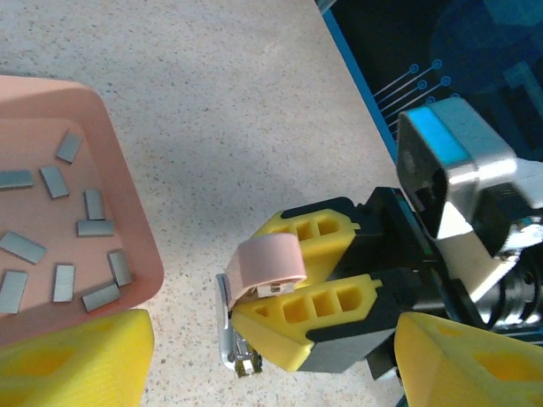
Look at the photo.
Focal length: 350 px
What's the depth to pixel x=135, y=374? Roughly is fine. Don't use digits. Answer: Eight centimetres
Tell me how much more distant the salmon-pink tray located at x=131, y=231 is than the stapler located at x=267, y=262. Roughly is fine. Don't use digits. Answer: Fourteen centimetres
How far back from pixel x=254, y=272 is pixel x=15, y=67 along the optical axis? Roughly is fine. Don't use digits. Answer: Fifteen centimetres
In terms of distance from the camera, by what margin does the staples located at x=22, y=247 exceed pixel x=469, y=180? Roughly is fine. Don't use digits. Answer: Twelve centimetres
